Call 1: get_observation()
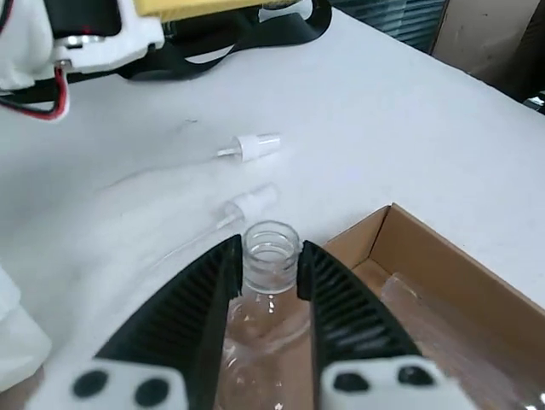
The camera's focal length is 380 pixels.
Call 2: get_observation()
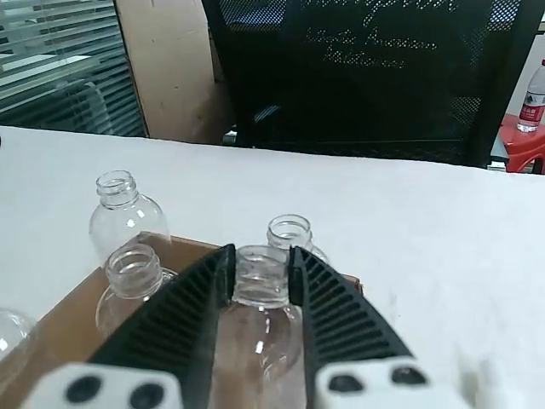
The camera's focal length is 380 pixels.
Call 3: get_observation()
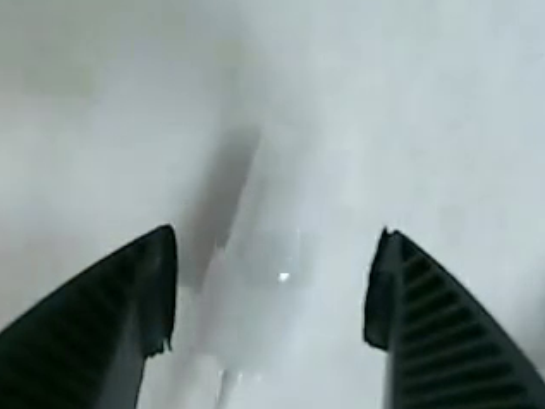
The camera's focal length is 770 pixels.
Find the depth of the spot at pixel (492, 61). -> About 17 centimeters from the camera.
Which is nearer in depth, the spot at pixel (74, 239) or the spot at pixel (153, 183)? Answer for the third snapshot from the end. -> The closer one is the spot at pixel (74, 239).
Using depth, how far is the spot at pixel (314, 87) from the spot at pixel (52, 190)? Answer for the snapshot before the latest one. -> About 43 centimeters.
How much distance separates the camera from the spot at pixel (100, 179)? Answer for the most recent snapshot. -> Close to 17 centimeters.
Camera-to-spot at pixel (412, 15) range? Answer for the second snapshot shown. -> 54 centimeters.
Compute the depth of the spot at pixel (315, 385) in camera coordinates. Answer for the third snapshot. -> Maybe 19 centimeters.
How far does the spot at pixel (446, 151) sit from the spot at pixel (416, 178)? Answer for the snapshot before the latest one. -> About 28 centimeters apart.
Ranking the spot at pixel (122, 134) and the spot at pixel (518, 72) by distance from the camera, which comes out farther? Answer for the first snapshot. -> The farther one is the spot at pixel (518, 72).
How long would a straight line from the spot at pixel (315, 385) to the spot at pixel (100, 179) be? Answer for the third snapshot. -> My estimate is 7 centimeters.
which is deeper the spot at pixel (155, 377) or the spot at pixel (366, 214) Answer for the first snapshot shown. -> The spot at pixel (366, 214) is deeper.
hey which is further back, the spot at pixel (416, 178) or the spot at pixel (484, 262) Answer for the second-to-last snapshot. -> The spot at pixel (416, 178) lies farther out.
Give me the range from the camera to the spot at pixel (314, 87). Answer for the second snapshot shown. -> About 66 centimeters.
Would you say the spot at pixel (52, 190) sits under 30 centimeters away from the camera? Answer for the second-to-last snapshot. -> no
